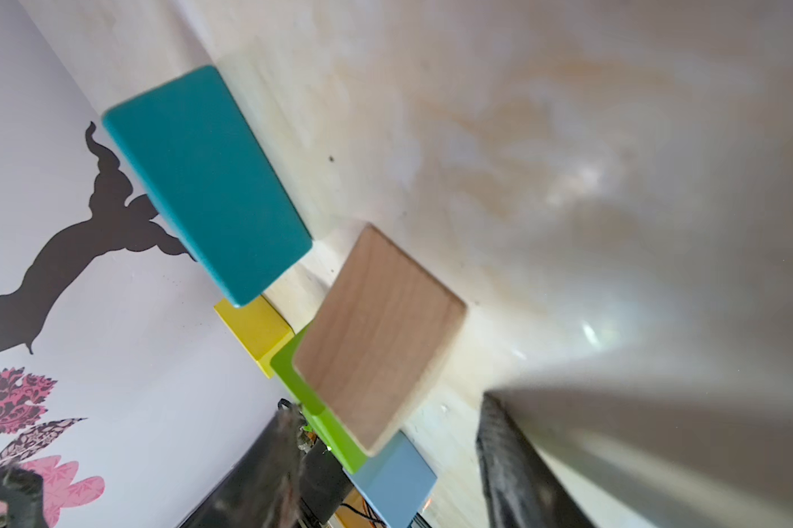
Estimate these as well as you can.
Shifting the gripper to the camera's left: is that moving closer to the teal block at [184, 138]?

yes

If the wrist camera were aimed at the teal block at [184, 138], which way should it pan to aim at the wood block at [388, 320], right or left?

right

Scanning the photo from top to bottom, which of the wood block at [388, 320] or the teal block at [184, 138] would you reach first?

the teal block

